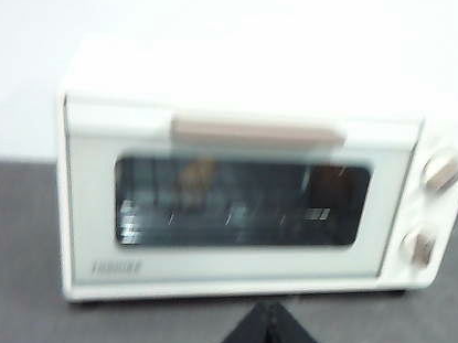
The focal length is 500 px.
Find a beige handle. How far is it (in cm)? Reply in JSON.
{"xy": [189, 128], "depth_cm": 37.5}
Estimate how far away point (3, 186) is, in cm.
67.3
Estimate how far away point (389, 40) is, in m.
0.79
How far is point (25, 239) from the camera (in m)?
0.56
